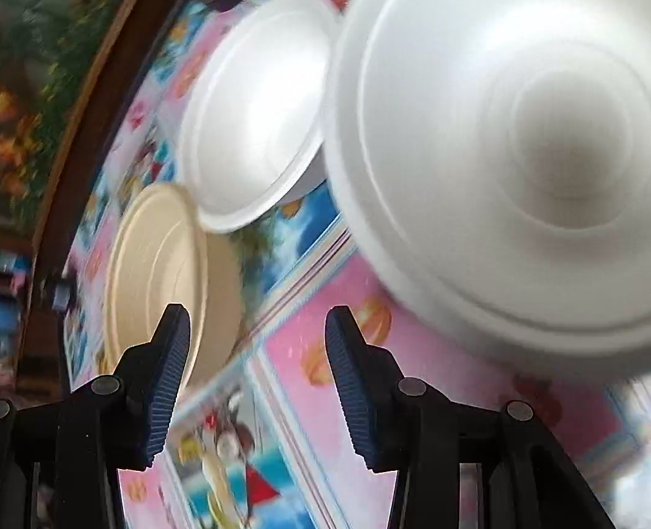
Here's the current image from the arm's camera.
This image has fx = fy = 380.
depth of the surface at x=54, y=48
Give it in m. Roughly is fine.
Approximately 0.77 meters.

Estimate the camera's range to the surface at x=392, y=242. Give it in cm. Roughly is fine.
Approximately 10 centimeters.

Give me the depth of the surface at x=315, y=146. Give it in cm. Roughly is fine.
Approximately 13 centimeters.

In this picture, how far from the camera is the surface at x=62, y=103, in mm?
Approximately 906 millimeters.

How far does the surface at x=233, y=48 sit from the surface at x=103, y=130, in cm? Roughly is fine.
Approximately 106 centimeters.

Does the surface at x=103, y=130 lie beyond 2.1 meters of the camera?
No.

